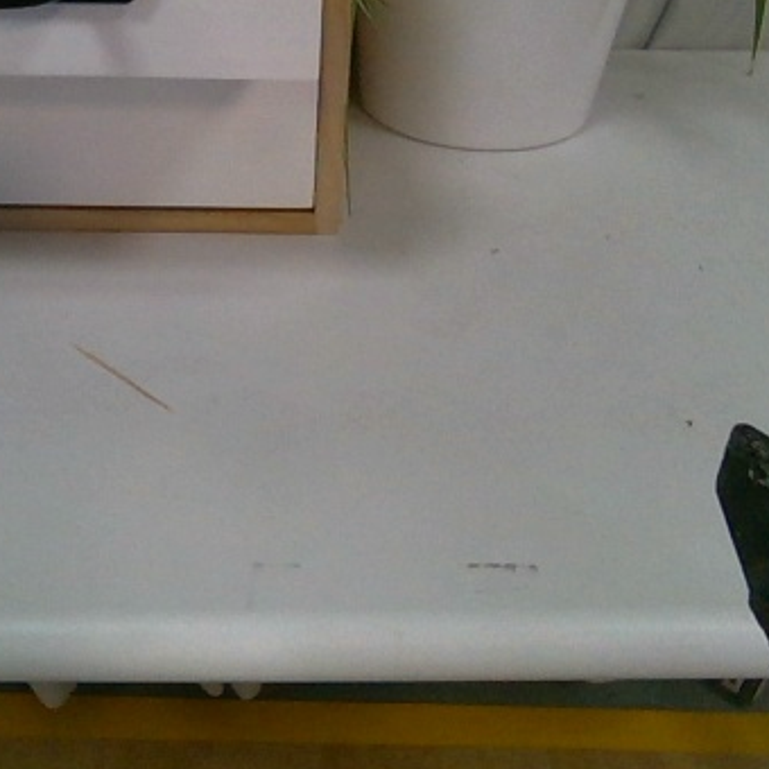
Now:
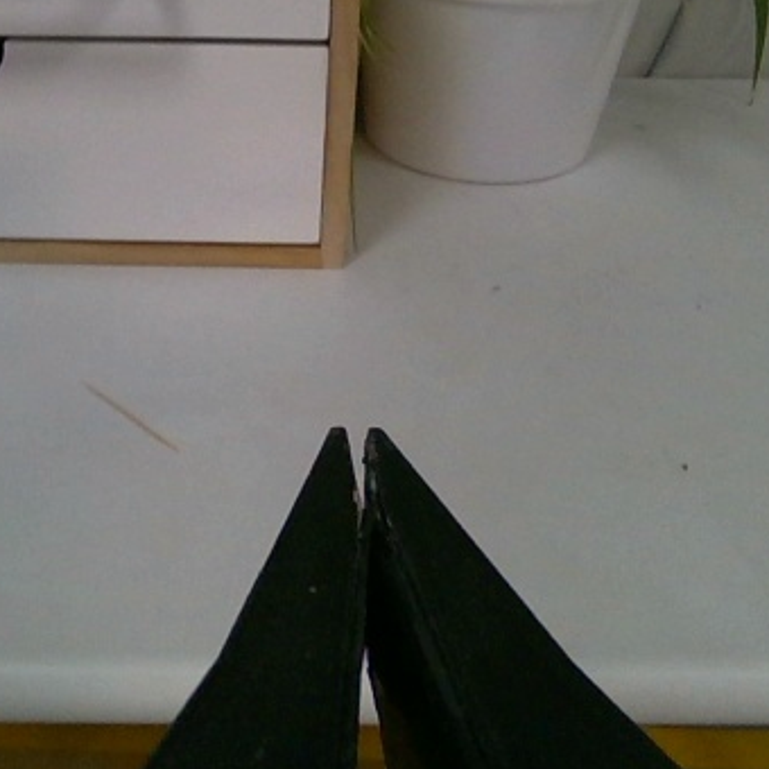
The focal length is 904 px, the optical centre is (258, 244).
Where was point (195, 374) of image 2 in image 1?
[188, 336]
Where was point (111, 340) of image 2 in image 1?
[102, 303]
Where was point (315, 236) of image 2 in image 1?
[309, 202]
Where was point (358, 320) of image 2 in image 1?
[354, 282]
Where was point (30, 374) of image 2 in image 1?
[19, 337]
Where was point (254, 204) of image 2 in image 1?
[247, 166]
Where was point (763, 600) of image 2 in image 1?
out of view
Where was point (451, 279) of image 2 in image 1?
[448, 242]
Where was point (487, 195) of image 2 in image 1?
[485, 162]
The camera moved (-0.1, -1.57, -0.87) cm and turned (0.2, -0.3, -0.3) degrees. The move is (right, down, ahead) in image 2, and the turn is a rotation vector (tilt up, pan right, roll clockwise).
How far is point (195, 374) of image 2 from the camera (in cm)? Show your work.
Same point in image 1: (188, 336)
Lens distortion: small
With the camera's turn undone = (188, 336) rotated by (-0.2, 0.3, 0.3) degrees = (192, 339)
Disparity in y = 339 − 374 = -35 px
Pixels from centre = 339 − 244 = 95 px
Depth = (focal length × move down − pixels from centre × move ahead) ÷ disparity = (904 × (-1.57) − 95 × (-0.87)) ÷ (-35) = (-1419.28 − (-82.65)) ÷ (-35) = -1336.63 ÷ (-35) = 38.2 cm
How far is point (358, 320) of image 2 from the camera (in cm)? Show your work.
Same point in image 1: (354, 282)
Lens distortion: small
With the camera's turn undone = (354, 282) rotated by (-0.2, 0.3, 0.3) degrees = (359, 286)
Disparity in y = 286 − 320 = -34 px
Pixels from centre = 286 − 244 = 42 px
Depth = (focal length × move down − pixels from centre × move ahead) ÷ disparity = (904 × (-1.57) − 42 × (-0.87)) ÷ (-34) = (-1419.28 − (-36.54)) ÷ (-34) = -1382.74 ÷ (-34) = 40.7 cm
